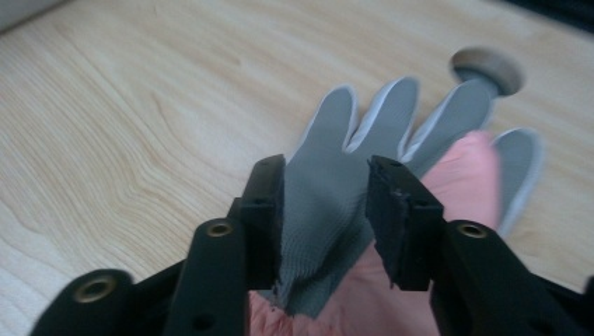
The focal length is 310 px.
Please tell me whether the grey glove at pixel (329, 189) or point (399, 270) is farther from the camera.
the grey glove at pixel (329, 189)

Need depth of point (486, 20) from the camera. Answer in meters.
0.241m

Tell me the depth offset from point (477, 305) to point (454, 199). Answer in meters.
0.087m

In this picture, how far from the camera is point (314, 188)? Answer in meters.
0.117m

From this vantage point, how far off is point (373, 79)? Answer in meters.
0.208m

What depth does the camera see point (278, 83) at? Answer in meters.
0.206m

